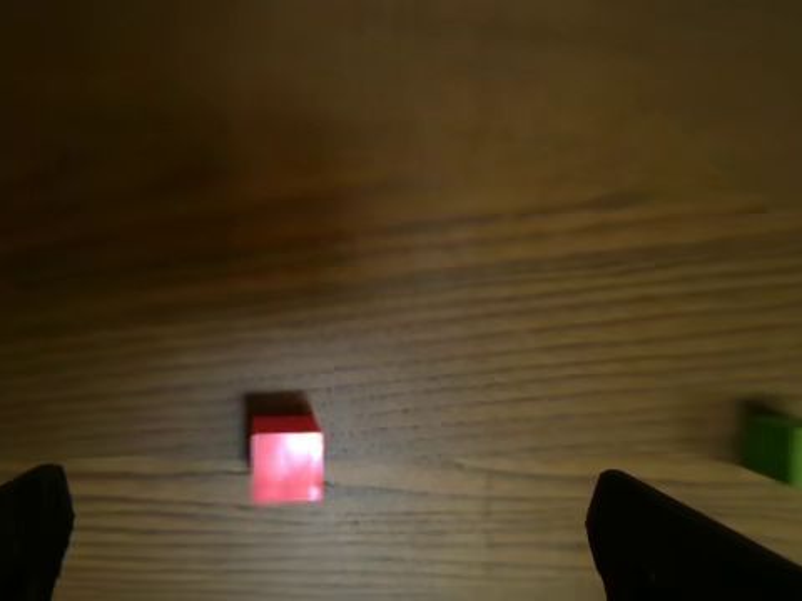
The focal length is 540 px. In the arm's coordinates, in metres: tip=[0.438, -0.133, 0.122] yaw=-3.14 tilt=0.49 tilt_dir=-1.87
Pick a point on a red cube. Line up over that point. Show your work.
Red cube: pixel (288, 436)
Where the gripper would land: (278, 387)
Error right in the image ≈ 0.002 m
Error up in the image ≈ -0.015 m
Image right, in the arm's axes = (cos(yaw), sin(yaw)) = (cos(-3.14), sin(-3.14)) = (-1.000, -0.002)
Image up, in the arm's axes = (-sin(yaw), cos(yaw)) = (0.002, -1.000)
Move = error right · image right + error up · image up = 0.002 · (-1.000, -0.002) + (-0.015) · (0.002, -1.000) = (-0.002, 0.015) m
Target = tip + move = (0.438, -0.133) + (-0.002, 0.015) = (0.436, -0.118) m
Distance to move = √((-0.002)² + 0.015²) = 0.015 m
Lined up before the move (within 0.02 m)? 0.015 < 0.02, so yes
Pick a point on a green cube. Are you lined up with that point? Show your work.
Green cube: pixel (796, 449)
Where the gripper would land: (278, 387)
Error right in the image ≈ 0.225 m
Error up in the image ≈ -0.021 m
Image right, in the arm's axes = (cos(yaw), sin(yaw)) = (cos(-3.14), sin(-3.14)) = (-1.000, -0.002)
Image up, in the arm's axes = (-sin(yaw), cos(yaw)) = (0.002, -1.000)
Move = error right · image right + error up · image up = 0.225 · (-1.000, -0.002) + (-0.021) · (0.002, -1.000) = (-0.225, 0.021) m
Target = tip + move = (0.438, -0.133) + (-0.225, 0.021) = (0.213, -0.112) m
Distance to move = √((-0.225)² + 0.021²) = 0.226 m
Lined up (within 0.02 m)? 0.226 ≥ 0.02, so no
